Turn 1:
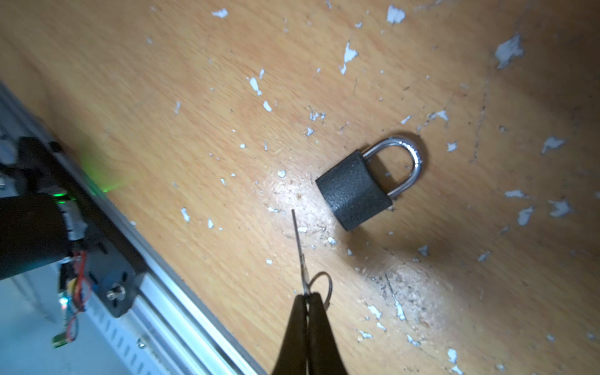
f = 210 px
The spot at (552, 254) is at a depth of 9.3 centimetres.
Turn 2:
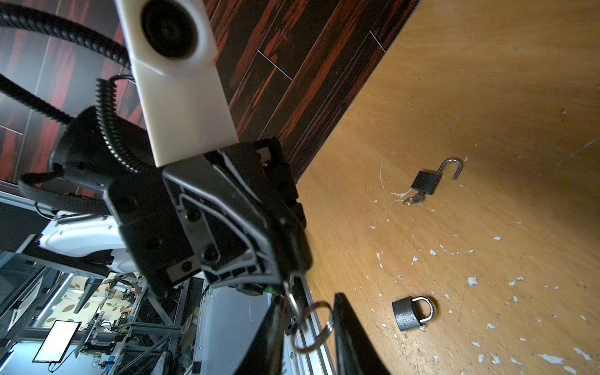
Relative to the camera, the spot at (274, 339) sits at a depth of 6.6 centimetres.
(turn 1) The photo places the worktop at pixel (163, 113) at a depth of 16.3 centimetres.
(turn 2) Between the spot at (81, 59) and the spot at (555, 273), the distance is 81.6 centimetres.
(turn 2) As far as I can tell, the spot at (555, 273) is 19.3 centimetres from the camera.
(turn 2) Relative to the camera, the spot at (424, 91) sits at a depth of 40.2 centimetres.
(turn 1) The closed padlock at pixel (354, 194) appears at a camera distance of 10.8 centimetres.
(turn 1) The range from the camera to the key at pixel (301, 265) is 13.8 centimetres.
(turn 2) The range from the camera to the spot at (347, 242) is 40.2 centimetres.
